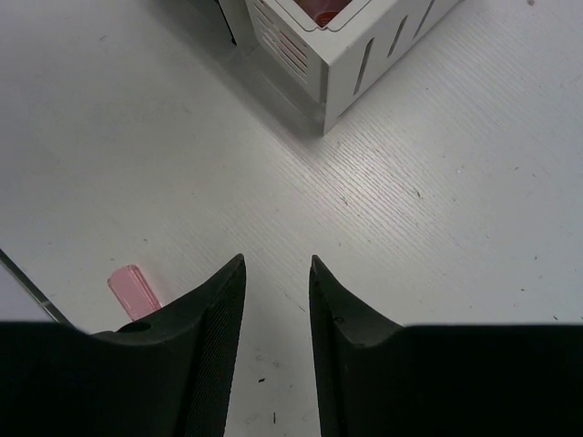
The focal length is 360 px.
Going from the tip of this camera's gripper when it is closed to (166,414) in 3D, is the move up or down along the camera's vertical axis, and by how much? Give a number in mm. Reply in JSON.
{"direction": "down", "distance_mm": 18}

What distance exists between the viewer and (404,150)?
0.991 ft

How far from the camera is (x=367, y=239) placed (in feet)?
0.99

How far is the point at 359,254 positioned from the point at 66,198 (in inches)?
10.43

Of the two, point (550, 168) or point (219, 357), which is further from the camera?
point (550, 168)

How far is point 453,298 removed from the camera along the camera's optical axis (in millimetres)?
296

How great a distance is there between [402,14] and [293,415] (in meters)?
0.31

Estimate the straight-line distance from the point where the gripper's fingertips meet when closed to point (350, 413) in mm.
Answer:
90

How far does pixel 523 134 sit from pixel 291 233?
212 millimetres

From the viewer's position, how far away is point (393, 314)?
299mm

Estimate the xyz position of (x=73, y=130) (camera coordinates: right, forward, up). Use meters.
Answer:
(-0.198, 0.320, 0.085)

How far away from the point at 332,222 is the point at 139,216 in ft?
0.56

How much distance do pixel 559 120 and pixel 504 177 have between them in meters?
0.07

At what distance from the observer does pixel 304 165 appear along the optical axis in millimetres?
307

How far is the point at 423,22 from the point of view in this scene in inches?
9.90

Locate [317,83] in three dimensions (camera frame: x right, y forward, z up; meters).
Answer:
(0.016, 0.225, 0.089)

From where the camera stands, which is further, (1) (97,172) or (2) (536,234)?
(1) (97,172)

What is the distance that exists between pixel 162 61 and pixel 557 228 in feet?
1.21

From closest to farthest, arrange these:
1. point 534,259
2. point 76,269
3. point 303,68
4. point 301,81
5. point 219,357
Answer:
1. point 219,357
2. point 303,68
3. point 301,81
4. point 534,259
5. point 76,269

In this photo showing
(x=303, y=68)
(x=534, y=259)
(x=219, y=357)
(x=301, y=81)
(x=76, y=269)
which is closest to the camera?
(x=219, y=357)

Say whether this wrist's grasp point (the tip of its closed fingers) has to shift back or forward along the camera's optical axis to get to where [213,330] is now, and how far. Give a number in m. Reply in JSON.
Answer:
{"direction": "back", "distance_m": 0.060}

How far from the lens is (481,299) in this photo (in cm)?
29.4

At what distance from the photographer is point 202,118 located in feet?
1.03

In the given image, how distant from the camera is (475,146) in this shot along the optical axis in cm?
29.9

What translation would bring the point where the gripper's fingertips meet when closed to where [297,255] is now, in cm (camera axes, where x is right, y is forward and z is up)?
(1.1, 15.6, -1.0)

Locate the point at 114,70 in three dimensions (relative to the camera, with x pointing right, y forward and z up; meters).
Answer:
(-0.161, 0.319, 0.139)

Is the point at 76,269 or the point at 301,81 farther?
the point at 76,269
